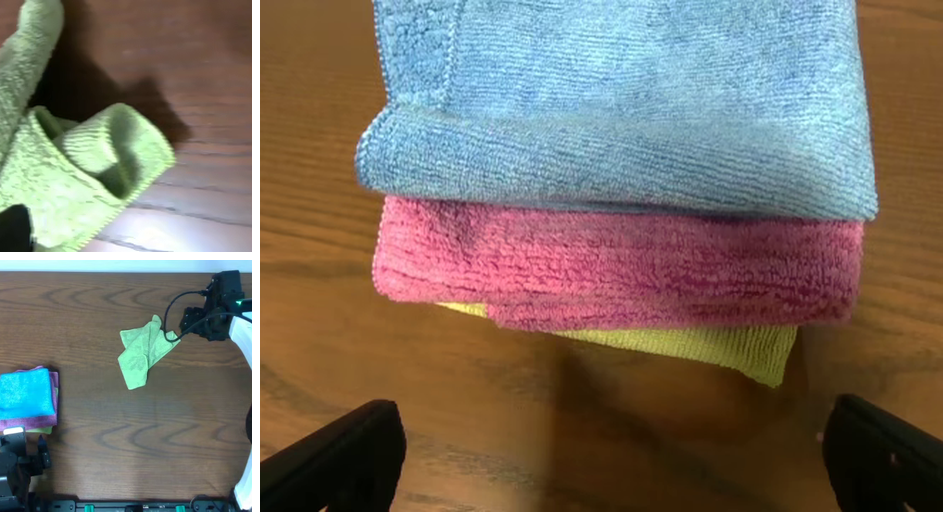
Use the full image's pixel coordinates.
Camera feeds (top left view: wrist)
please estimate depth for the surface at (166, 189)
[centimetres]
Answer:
19.0 cm
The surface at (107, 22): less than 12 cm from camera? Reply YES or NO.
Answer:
NO
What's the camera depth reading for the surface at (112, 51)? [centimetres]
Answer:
19.3 cm
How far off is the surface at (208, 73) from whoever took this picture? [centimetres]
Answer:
17.3 cm
